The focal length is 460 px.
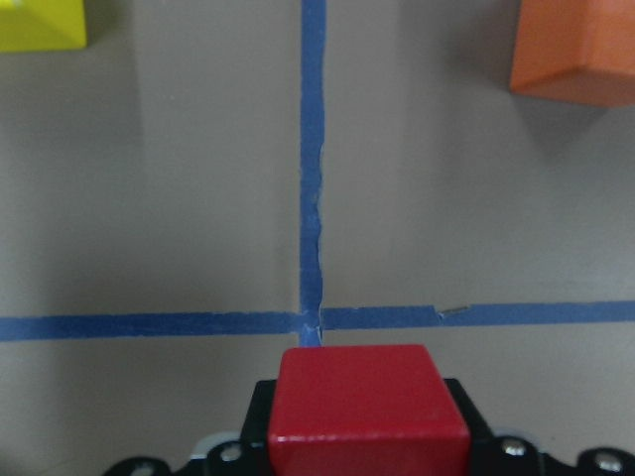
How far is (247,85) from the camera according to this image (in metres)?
0.18

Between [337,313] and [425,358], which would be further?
[337,313]

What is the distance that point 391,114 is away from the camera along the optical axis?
0.623 ft

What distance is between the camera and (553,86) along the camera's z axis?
17.3 centimetres

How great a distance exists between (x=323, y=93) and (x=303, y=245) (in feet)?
0.20

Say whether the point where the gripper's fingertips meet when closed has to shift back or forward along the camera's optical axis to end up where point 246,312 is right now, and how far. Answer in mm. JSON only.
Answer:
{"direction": "forward", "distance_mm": 34}

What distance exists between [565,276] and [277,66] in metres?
0.15

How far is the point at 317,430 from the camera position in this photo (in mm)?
111

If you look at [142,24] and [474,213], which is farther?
[474,213]

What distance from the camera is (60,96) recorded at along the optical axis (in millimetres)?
176

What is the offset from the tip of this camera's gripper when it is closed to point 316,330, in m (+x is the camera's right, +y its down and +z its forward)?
(-0.014, -0.018, 0.038)

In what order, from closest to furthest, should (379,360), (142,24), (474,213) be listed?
(379,360)
(142,24)
(474,213)

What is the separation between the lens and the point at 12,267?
18.3cm

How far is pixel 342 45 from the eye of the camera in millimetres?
185

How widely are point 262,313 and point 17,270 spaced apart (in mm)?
99

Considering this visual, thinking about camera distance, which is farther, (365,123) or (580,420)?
(580,420)

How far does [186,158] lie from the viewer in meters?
0.18

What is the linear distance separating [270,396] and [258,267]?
0.210 ft

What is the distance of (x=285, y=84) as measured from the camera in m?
0.18

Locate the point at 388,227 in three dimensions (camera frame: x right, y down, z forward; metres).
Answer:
(0.029, -0.005, 0.196)

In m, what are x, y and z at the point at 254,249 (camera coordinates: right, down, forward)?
(-0.027, 0.004, 0.191)

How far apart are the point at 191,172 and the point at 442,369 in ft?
0.45

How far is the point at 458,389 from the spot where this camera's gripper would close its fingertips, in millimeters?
38

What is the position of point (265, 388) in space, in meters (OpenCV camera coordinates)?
(-0.017, 0.047, 0.146)

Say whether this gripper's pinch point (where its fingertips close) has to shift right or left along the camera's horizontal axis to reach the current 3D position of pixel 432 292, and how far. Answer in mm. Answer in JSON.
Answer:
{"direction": "right", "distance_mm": 37}

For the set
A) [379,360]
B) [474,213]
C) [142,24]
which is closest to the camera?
[379,360]

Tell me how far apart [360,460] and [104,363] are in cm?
12.7
